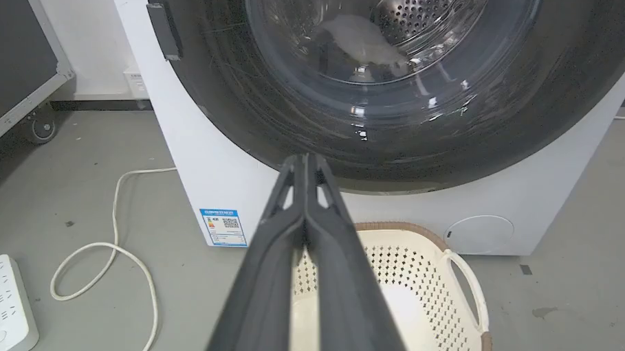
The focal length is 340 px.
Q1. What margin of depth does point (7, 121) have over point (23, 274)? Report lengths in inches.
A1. about 5.9 inches

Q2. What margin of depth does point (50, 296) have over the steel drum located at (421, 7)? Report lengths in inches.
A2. about 10.9 inches

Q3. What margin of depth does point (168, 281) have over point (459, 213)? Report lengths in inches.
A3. about 4.2 inches

